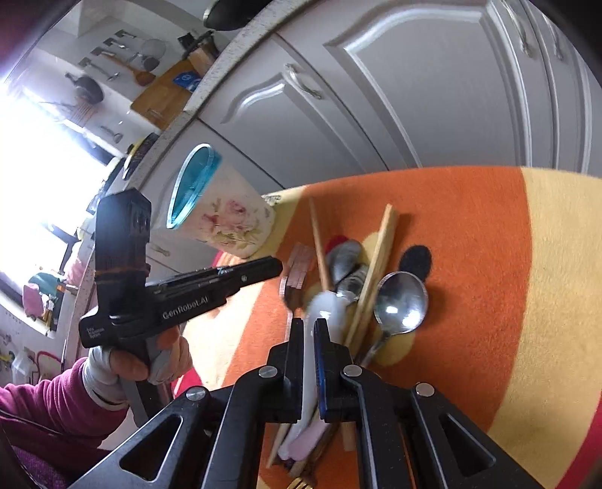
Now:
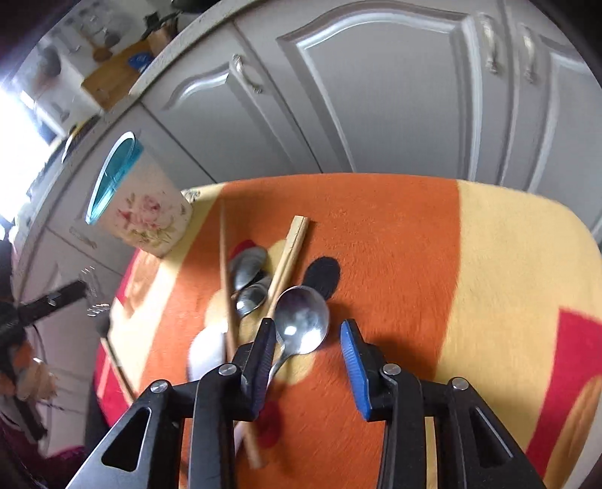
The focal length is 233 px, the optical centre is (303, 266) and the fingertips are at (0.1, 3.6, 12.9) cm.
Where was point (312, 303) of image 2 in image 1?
[410, 288]
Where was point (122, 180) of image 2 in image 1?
[206, 186]
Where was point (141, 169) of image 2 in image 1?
[222, 175]
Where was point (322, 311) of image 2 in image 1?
[420, 294]
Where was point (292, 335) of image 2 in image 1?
[393, 318]
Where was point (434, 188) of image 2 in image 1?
[502, 176]
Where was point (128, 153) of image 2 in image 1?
[209, 160]
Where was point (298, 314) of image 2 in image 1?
[398, 299]
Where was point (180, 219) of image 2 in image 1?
[265, 221]
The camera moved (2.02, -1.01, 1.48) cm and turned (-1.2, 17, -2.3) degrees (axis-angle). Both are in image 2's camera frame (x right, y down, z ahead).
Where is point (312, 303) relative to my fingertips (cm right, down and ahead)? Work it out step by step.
Match in image 1: (410, 288)
Lens distortion: too large to triangulate
Depth by eye ≈ 13.7 cm
Right of the camera = (x - centre x) × depth / focal length = (312 - 303) × 13.7 / 233 = 0.5 cm
Down from the camera = (y - centre y) × depth / focal length = (303 - 266) × 13.7 / 233 = 2.2 cm
Offset = (right, down, depth) - fingertips = (0.5, 2.2, 13.7) - (0.1, 3.6, 12.9) = (0.4, -1.4, 0.8) cm
Is that point where the fingertips would close? maybe
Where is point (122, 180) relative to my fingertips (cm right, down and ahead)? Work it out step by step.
Match in image 1: (206, 186)
Lens distortion: too large to triangulate
Depth by eye ≈ 17.4 cm
Right of the camera ≈ -18.8 cm
Down from the camera ≈ -8.9 cm
Offset = (right, down, depth) - fingertips = (-18.8, -8.9, 17.4) - (0.1, 3.6, 12.9) = (-18.9, -12.5, 4.5) cm
Is that point where the fingertips would close? no
